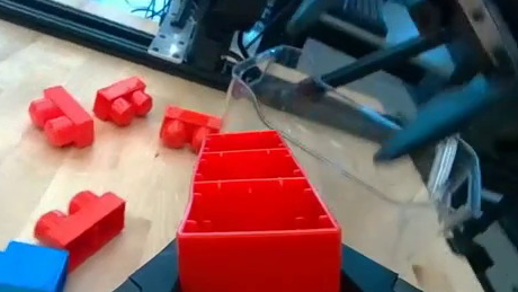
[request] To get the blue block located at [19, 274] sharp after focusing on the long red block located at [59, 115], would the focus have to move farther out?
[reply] No.
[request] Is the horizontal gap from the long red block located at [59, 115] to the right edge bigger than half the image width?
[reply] Yes.
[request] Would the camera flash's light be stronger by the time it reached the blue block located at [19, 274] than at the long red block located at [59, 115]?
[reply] Yes.
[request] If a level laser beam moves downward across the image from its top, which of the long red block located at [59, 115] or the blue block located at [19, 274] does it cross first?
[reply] The long red block.
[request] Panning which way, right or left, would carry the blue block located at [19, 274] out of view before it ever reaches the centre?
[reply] Right.
